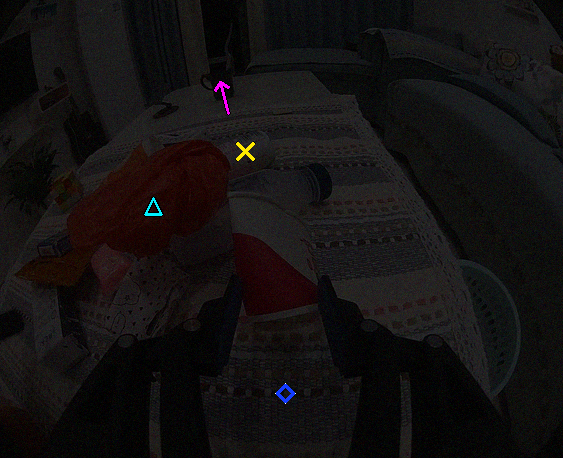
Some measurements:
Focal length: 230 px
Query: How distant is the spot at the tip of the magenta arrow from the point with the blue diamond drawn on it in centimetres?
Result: The distance is about 72.6cm.
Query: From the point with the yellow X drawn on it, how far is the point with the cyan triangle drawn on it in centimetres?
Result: The distance is about 16.0cm.
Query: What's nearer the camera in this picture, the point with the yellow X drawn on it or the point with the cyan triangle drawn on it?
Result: The nearer one is the point with the cyan triangle drawn on it.
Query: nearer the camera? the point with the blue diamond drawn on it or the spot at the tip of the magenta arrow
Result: The point with the blue diamond drawn on it is closer.
